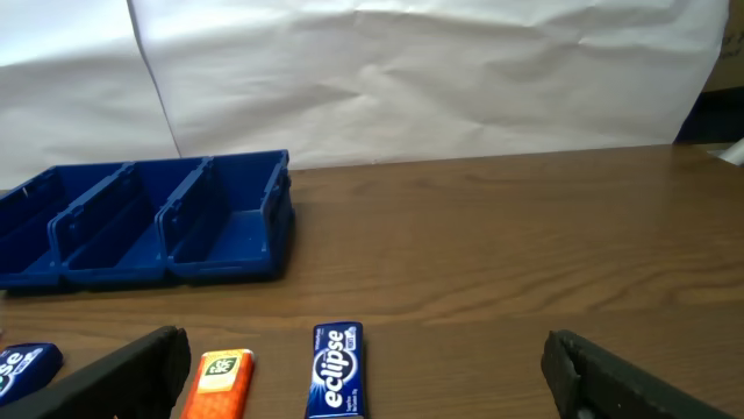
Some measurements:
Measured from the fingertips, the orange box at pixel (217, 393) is 212 mm away.
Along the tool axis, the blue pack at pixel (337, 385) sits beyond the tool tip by 94 mm.
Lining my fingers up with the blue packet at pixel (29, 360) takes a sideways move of 258 mm to the left.
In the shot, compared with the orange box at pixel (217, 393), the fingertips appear higher.
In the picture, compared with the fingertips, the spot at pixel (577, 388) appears lower.
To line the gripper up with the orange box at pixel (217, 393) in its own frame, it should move 106 mm to the left and 158 mm down.
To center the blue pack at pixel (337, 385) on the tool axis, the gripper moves 23 mm to the left and 146 mm down.
